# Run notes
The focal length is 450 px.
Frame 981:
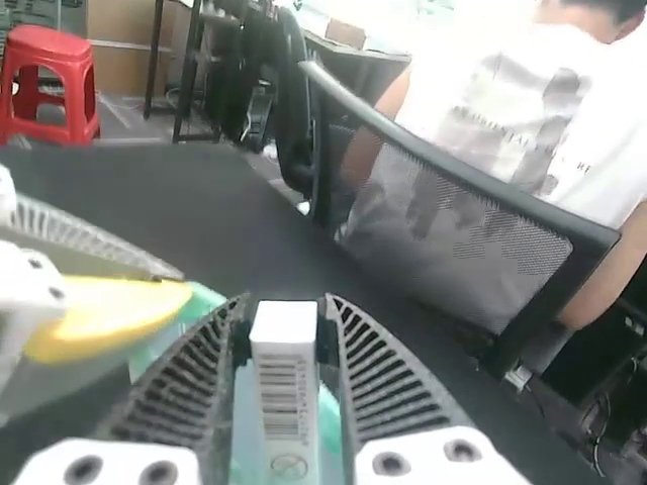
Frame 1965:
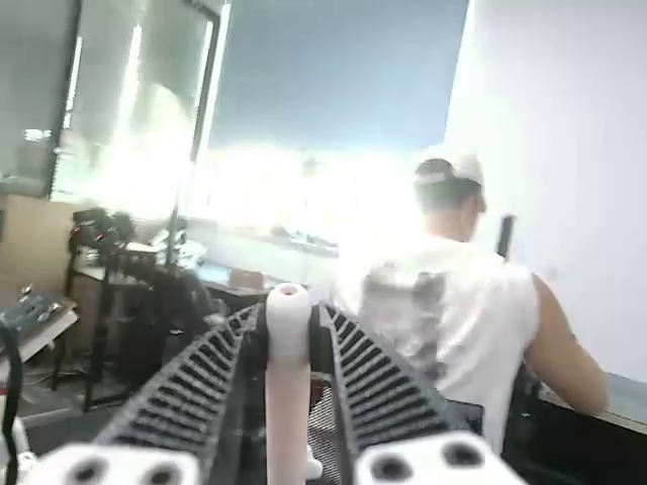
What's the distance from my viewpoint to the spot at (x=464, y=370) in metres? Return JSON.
{"value_m": 0.736}

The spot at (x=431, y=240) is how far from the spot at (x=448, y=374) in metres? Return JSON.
{"value_m": 0.231}

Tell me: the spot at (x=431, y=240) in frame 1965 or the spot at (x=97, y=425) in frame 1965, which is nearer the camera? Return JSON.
{"value": "spot at (x=97, y=425) in frame 1965"}

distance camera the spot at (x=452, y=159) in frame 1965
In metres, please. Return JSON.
{"value_m": 0.857}

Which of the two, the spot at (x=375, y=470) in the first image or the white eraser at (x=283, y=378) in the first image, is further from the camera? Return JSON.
{"value": "white eraser at (x=283, y=378) in the first image"}

